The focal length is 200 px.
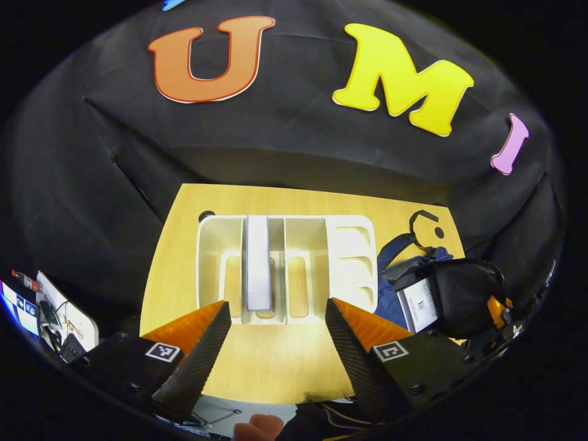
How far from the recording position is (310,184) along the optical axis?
635mm

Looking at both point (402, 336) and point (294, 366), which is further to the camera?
point (294, 366)

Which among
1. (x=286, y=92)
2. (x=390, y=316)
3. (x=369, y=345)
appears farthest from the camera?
(x=390, y=316)

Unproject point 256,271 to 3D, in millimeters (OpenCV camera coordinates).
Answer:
(-51, 80, 259)

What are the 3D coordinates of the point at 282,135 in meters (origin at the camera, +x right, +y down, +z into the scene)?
(-0.027, -0.246, 0.452)

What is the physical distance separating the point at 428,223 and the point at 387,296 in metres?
0.409

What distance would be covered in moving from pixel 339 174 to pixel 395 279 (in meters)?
0.386

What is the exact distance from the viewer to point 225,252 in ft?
1.593

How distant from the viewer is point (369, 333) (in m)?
0.088

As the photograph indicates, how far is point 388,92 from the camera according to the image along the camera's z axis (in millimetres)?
299

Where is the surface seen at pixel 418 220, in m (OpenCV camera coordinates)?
(0.484, -0.003, 0.647)

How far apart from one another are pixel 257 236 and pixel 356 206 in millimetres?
456

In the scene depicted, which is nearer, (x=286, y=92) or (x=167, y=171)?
(x=286, y=92)

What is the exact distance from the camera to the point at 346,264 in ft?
1.168

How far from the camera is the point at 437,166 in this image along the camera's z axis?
1.582 ft

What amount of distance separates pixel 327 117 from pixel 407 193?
1.478ft

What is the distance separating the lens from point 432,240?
60.3 centimetres

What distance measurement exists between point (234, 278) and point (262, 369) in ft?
0.932

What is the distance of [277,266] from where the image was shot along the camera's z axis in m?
0.480

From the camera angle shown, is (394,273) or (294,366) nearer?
(294,366)

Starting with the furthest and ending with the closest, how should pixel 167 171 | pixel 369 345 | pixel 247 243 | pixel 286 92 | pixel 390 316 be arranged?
pixel 167 171
pixel 390 316
pixel 286 92
pixel 247 243
pixel 369 345

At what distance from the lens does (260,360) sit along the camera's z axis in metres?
0.350

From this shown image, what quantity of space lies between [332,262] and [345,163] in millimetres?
338
